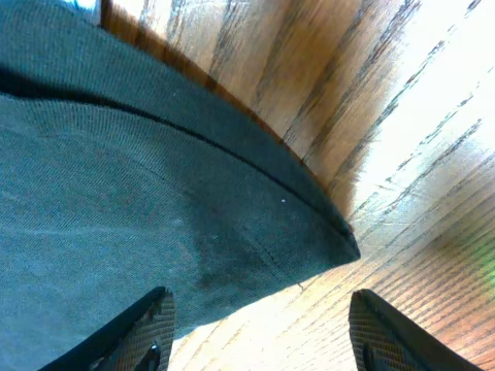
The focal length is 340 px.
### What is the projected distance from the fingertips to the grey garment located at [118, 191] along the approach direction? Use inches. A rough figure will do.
1 in along the approach axis.

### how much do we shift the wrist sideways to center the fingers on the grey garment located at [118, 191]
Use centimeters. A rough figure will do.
Roughly 5 cm to the left for the grey garment located at [118, 191].

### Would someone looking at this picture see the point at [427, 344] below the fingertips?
Yes.

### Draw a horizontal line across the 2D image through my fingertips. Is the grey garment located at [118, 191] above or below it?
In the 2D image, the grey garment located at [118, 191] is above the fingertips.

